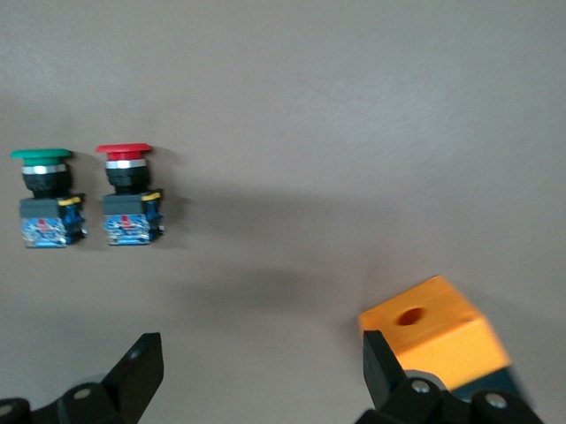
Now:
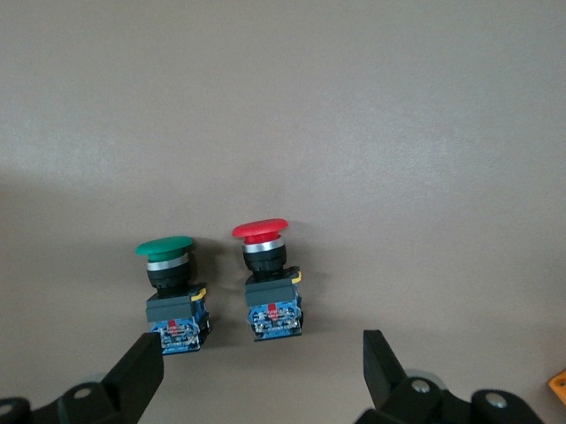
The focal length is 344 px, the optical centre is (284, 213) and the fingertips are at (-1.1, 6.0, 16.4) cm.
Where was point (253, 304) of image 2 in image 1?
[108, 213]
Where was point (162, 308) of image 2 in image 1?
[33, 208]
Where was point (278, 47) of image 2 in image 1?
out of view
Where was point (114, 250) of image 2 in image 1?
[6, 154]
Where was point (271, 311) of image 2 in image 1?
[123, 222]
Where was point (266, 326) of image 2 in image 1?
[119, 234]
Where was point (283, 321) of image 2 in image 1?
[133, 232]
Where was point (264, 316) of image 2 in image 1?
[118, 225]
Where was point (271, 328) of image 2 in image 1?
[122, 236]
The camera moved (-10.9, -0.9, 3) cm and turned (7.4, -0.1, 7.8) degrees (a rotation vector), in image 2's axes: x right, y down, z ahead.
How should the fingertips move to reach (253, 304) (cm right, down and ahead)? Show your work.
In image 1: (108, 213)
Lens distortion: small
Corrected for the turn = (108, 213) rotated by (-7.4, 0.1, -7.8) degrees = (111, 282)
Disparity in x = 111 - 253 = -142 px
Pixels from centre = 111 - 284 = -173 px
Depth = (focal length * move right - pixels from centre * move ahead) / disparity = (344 * (-10.9) - (-173) * 3) / (-142) = (-3749.6 - (-519)) / (-142) = -3230.6 / (-142) = 22.8 cm
Right of the camera = (x - centre x) * depth / focal length = (253 - 284) * 22.8 / 344 = -2.1 cm
Down from the camera = (y - centre y) * depth / focal length = (304 - 213) * 22.8 / 344 = 6.0 cm
From the fingertips = (right, down, depth) - fingertips = (-2.1, 6.0, 22.8) - (-1.1, 6.0, 16.4) = (-1.0, 0.0, 6.4) cm
Between the fingers? no
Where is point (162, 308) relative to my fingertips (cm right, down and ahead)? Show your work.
In image 1: (33, 208)
Lens distortion: small
Corrected for the turn = (33, 208) rotated by (-7.4, 0.1, -7.8) degrees = (35, 287)
Disparity in x = 35 - 162 = -127 px
Pixels from centre = 35 - 284 = -249 px
Depth = (focal length * move right - pixels from centre * move ahead) / disparity = (344 * (-10.9) - (-249) * 3) / (-127) = (-3749.6 - (-747)) / (-127) = -3002.6 / (-127) = 23.6 cm
Right of the camera ~ -8.5 cm
Down from the camera ~ 6.6 cm
From the fingertips = (right, down, depth) - fingertips = (-8.5, 6.6, 23.6) - (-1.1, 6.0, 16.4) = (-7.4, 0.6, 7.2) cm
Between the fingers? no
